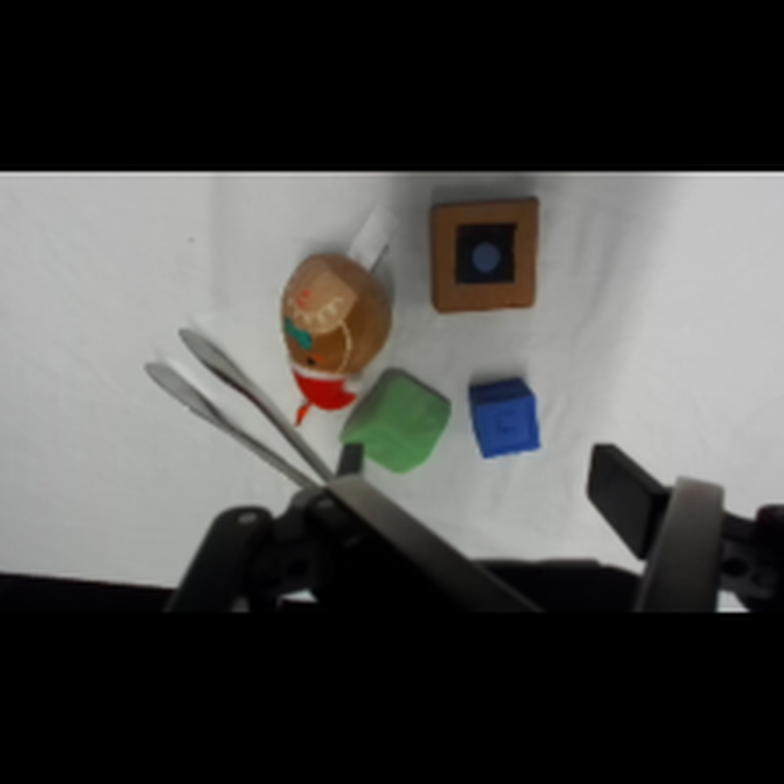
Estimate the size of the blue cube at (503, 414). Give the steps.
True span ≈ 7.4 cm
Edge pixels: (498, 379), (510, 451)
Span in the image = sqrt((510 - 498)^2 + (451 - 379)^2) = 73 px
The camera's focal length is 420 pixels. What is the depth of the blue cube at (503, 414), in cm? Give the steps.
Distance = focal length * true span / span in the image = 420 * 7.4 / 73 = 42.6 cm
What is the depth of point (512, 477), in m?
0.48
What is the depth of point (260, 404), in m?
0.44
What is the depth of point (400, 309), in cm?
41.9
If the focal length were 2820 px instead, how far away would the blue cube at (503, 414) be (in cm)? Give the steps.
Distance = focal length * true span / span in the image = 2820 * 7.4 / 73 = 285.9 cm
